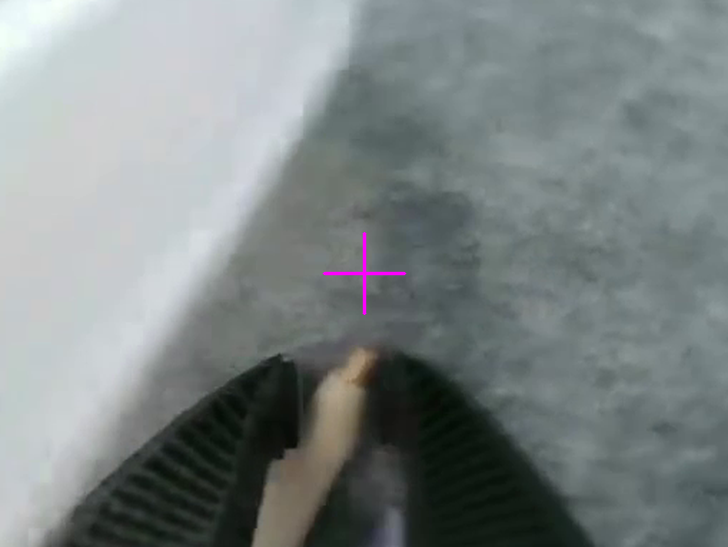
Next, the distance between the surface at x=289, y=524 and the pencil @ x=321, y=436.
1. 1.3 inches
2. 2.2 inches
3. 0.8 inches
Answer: 3
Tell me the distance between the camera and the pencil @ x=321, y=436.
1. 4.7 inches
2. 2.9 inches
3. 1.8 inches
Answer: 1
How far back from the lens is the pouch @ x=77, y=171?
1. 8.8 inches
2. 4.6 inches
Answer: 2
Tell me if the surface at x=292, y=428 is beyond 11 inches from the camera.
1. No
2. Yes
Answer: 1
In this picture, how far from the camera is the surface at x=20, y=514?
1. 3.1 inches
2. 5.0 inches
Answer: 2
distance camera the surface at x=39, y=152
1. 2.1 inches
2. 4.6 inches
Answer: 2
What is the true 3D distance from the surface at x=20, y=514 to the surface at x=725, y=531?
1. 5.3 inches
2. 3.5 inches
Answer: 1
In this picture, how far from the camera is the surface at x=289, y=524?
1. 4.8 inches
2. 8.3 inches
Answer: 1
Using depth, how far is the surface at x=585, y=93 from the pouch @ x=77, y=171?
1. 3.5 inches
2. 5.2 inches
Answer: 1
